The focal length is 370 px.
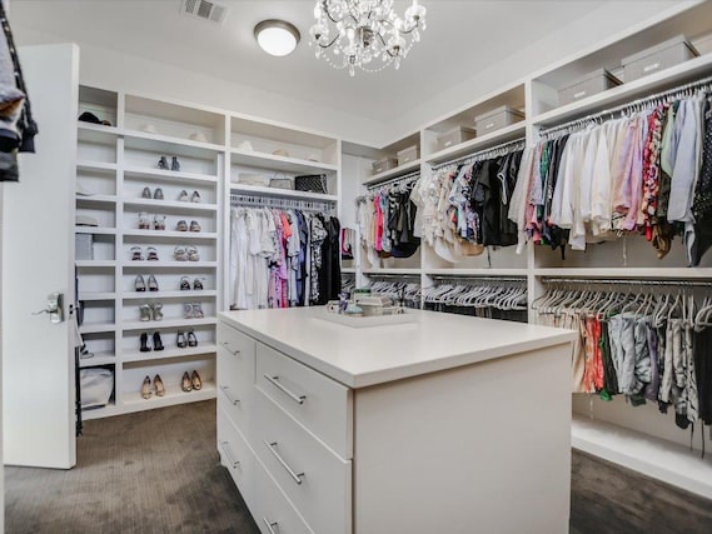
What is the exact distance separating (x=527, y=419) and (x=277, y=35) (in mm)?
2829

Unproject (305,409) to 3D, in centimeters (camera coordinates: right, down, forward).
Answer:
(-14, 39, 101)

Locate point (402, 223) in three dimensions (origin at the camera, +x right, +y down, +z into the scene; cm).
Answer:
(41, -40, 338)

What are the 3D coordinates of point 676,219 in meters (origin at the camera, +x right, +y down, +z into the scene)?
(1.45, -0.22, 1.74)

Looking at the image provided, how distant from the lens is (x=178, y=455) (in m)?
2.07

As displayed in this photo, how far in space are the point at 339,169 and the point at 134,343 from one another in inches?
97.2

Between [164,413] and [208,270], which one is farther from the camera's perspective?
[208,270]

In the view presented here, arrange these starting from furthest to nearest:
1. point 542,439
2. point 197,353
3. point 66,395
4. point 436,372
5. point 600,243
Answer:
point 197,353 > point 600,243 > point 66,395 > point 542,439 > point 436,372

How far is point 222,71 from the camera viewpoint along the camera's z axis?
3348 mm

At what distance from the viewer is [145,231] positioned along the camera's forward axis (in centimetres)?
283

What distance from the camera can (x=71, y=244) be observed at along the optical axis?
188 cm

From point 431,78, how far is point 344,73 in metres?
0.83

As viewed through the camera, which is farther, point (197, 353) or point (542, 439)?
point (197, 353)

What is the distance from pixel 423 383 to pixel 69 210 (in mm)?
1980

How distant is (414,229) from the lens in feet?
10.7

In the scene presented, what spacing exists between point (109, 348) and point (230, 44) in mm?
2607

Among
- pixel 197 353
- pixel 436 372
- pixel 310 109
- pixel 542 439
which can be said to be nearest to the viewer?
pixel 436 372

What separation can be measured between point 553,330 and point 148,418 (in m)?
2.70

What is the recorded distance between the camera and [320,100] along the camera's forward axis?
3.96 meters

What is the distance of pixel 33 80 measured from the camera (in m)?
1.82

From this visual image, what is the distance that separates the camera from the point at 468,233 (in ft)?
9.11

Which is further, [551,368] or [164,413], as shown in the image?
[164,413]

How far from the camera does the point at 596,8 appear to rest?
8.53ft
